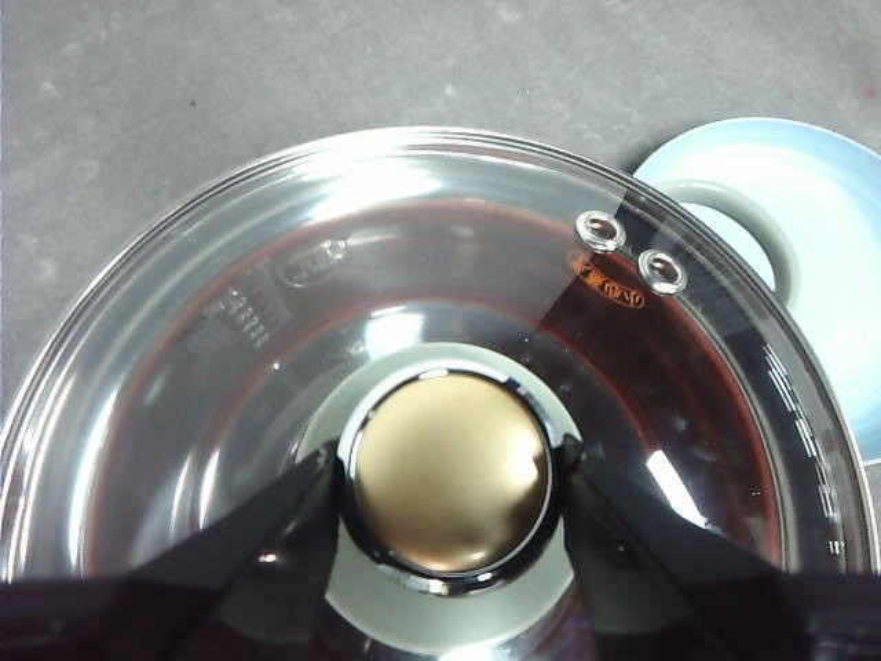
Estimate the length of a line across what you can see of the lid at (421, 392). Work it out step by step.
Actual size: about 22.6 cm
Edges: (23, 388), (830, 397)
Apparent size = sqrt((830 - 23)^2 + (397 - 388)^2) = 807 px
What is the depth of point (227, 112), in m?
0.381
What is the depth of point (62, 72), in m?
0.388
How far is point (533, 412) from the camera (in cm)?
11.8
